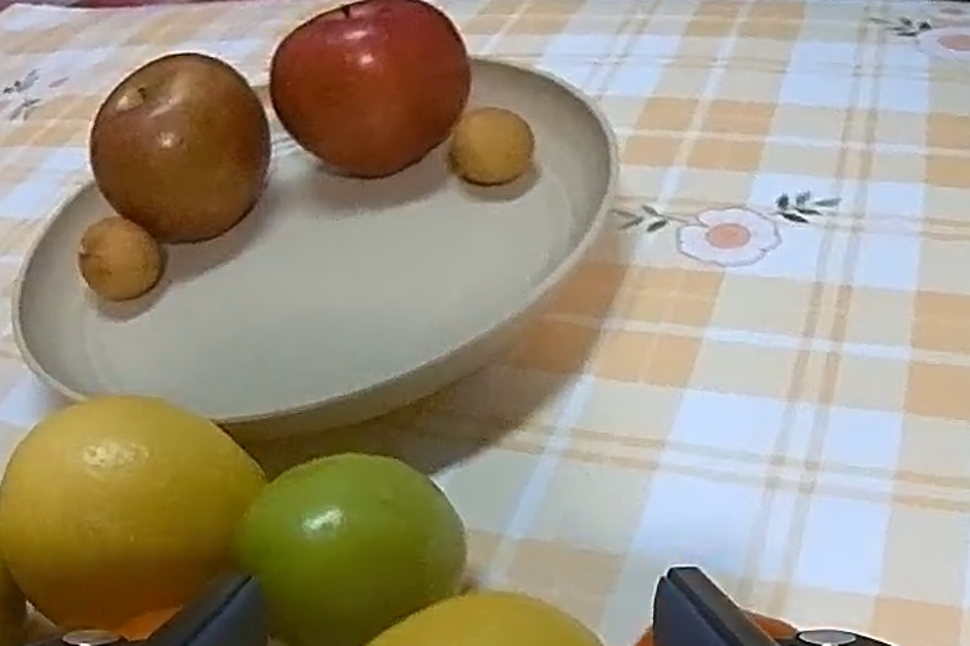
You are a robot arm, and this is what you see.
Estimate the red apple located at (369,84)'s real width, not how big it looks in the image. Use a full sentence.
The real-world width of the red apple located at (369,84) is close to 6.7 cm.
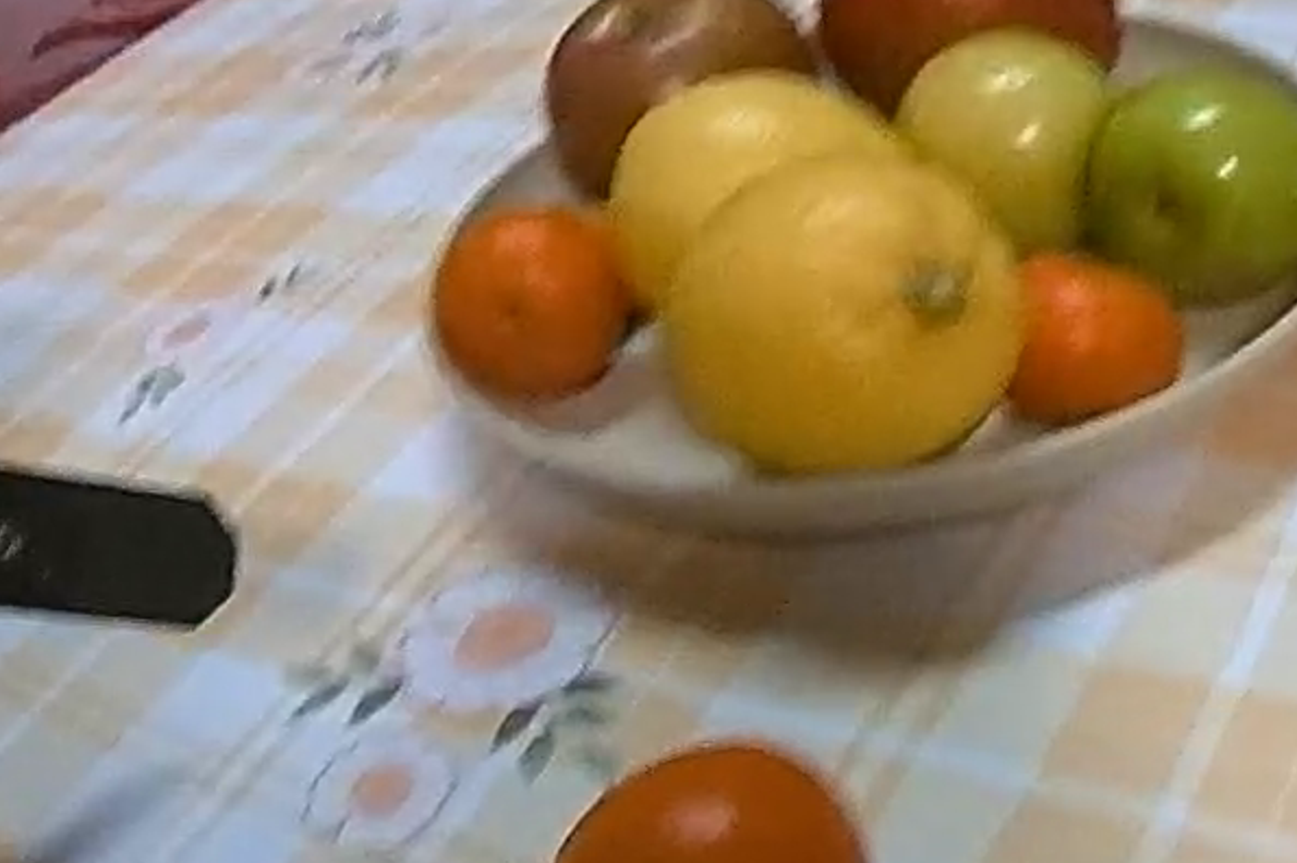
Estimate the large yellow citrus located at (838,321)'s real width, not how big it looks in the image. Use a full sentence.
The real-world width of the large yellow citrus located at (838,321) is close to 5.7 cm.
